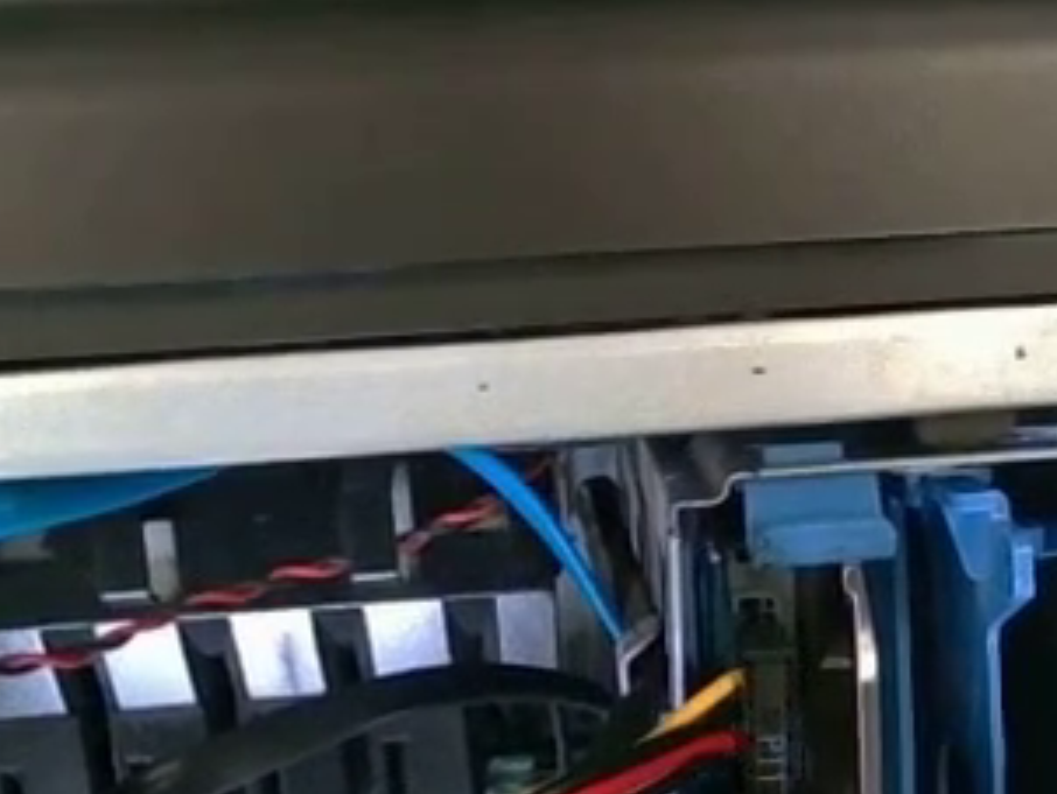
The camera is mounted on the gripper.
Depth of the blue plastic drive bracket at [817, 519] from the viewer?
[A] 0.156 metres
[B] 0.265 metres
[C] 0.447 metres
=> A
